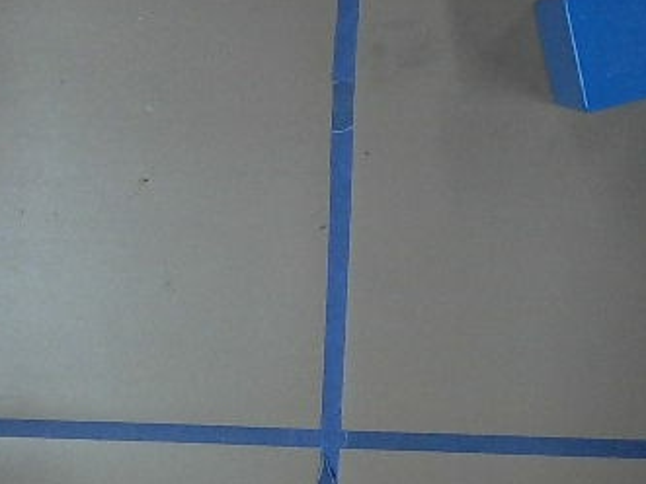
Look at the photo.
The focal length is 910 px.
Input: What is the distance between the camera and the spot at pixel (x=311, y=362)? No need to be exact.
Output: The estimated depth of the spot at pixel (x=311, y=362) from the camera is 18 inches.
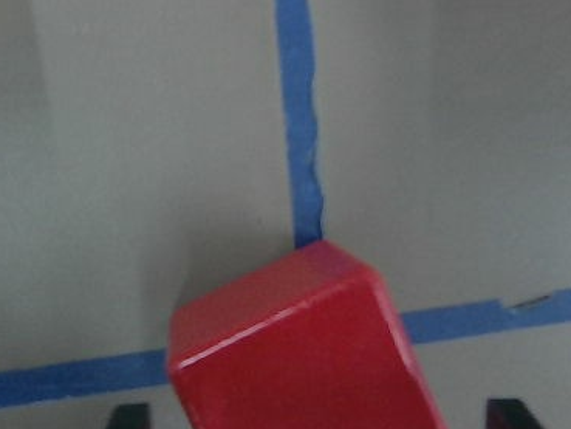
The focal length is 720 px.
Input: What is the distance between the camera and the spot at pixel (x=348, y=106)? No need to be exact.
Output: The estimated depth of the spot at pixel (x=348, y=106) from the camera is 8 inches.
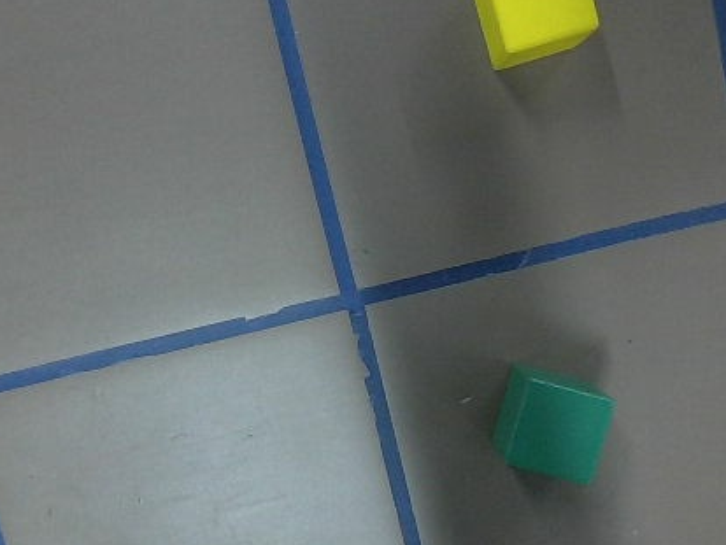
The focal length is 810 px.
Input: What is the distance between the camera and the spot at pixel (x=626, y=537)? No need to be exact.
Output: The estimated depth of the spot at pixel (x=626, y=537) from the camera is 19 inches.
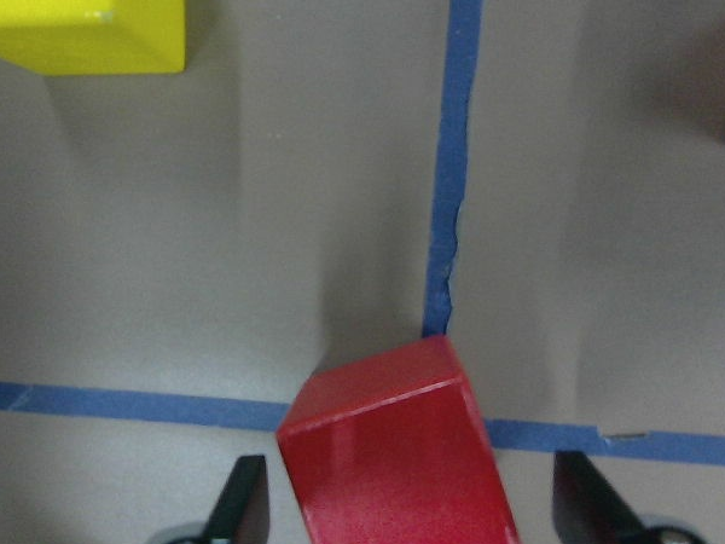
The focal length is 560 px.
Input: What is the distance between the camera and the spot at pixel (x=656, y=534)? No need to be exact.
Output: The estimated depth of the spot at pixel (x=656, y=534) from the camera is 4 inches.
